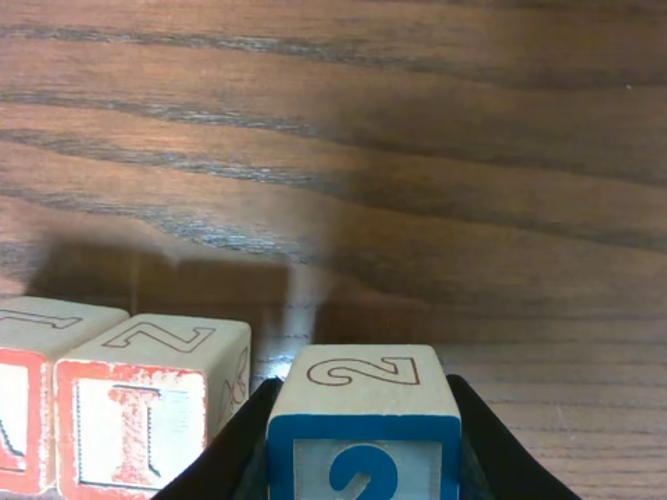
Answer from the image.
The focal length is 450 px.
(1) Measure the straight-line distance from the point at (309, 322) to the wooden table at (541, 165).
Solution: Straight line: 6.7 centimetres.
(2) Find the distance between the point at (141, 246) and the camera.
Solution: Roughly 11.3 centimetres.
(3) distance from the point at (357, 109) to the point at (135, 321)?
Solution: Around 7.3 centimetres, point to point.
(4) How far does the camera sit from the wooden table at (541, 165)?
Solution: 10.2 centimetres, roughly.
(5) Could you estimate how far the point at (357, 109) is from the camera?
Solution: Somewhere near 10.4 centimetres.
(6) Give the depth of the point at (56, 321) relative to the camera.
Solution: The point at (56, 321) sits about 10.3 centimetres away.
